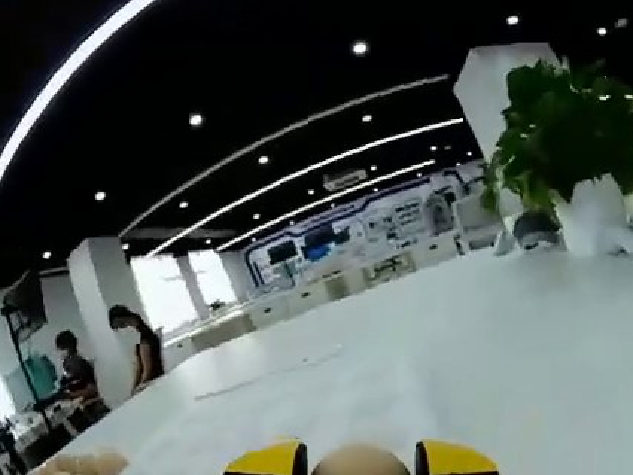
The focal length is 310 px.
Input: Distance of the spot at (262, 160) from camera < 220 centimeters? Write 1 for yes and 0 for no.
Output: 0
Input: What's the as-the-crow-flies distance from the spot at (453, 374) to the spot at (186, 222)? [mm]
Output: approx 6109 millimeters
